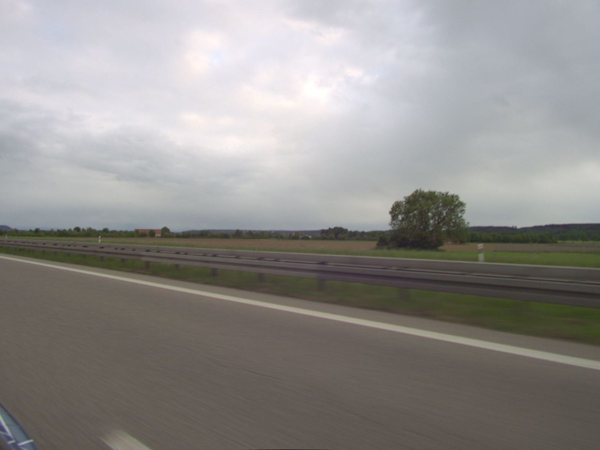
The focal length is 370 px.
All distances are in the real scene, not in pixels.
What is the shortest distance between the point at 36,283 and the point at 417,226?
69.3 meters

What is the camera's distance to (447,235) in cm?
7399

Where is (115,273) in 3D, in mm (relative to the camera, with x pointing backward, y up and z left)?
(-12589, -1618, 6263)

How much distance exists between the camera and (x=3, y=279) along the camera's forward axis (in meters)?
11.5

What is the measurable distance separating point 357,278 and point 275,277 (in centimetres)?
367

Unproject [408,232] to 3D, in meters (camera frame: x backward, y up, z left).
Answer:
(-75.16, -1.51, -21.61)

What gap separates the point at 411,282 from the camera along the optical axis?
6.88 m

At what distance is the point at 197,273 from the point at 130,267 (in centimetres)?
404

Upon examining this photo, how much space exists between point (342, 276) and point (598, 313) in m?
4.17

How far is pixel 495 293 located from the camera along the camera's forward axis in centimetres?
598

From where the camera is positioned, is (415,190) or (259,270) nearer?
(259,270)

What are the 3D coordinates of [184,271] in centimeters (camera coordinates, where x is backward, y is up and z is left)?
(-1227, -149, 380)

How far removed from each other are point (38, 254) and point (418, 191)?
6923 cm

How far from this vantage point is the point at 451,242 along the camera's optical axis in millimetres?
79674

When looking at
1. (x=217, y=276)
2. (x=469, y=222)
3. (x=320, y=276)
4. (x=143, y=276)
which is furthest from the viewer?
(x=469, y=222)

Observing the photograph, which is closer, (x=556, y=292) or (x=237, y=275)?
(x=556, y=292)

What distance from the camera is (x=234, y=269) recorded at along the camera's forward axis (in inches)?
393

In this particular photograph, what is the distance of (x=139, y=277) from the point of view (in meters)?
11.6

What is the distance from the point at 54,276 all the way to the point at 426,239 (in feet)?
243

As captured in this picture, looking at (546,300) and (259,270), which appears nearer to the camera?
(546,300)

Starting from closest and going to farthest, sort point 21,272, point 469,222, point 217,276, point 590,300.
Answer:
1. point 590,300
2. point 217,276
3. point 21,272
4. point 469,222

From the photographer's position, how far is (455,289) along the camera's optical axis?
20.9 ft

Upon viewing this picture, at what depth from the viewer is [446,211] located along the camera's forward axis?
7335cm
